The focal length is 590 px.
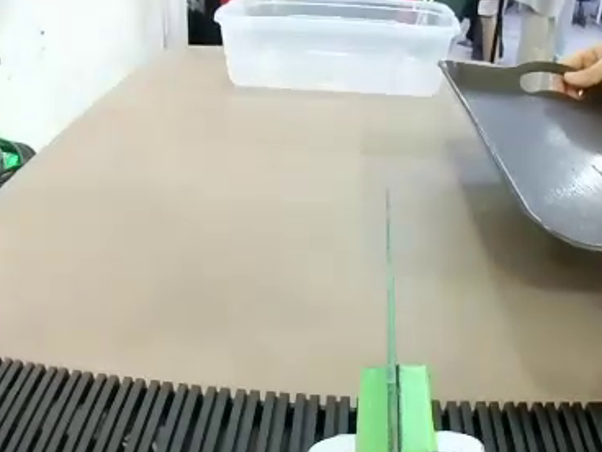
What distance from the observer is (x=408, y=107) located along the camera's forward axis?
2.448 feet

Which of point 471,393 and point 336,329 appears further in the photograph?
point 336,329

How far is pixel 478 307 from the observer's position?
39.4 centimetres

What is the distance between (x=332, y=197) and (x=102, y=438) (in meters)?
0.318

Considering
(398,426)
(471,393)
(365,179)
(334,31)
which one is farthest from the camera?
(334,31)

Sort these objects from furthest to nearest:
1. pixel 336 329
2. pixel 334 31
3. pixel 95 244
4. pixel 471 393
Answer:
pixel 334 31 → pixel 95 244 → pixel 336 329 → pixel 471 393

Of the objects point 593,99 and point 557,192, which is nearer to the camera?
point 557,192

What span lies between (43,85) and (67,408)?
789 mm

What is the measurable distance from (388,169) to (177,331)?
0.977ft

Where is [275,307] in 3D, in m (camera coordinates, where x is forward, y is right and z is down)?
(0.394, -0.018, 0.054)

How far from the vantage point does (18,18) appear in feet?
2.784

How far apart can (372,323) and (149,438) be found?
0.168 m

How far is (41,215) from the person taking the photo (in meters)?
0.500

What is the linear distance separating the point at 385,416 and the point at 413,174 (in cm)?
46.8

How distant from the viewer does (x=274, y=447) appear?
0.887 ft

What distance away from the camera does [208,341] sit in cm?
36.2

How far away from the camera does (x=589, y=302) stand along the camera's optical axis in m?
0.396

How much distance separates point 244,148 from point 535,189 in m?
0.328

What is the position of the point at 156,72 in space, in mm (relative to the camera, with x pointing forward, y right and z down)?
(869, -225, -232)

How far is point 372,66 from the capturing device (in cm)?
75.2

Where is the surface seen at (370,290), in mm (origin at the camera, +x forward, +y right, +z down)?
(411, 48, 45)

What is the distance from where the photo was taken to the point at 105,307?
390mm
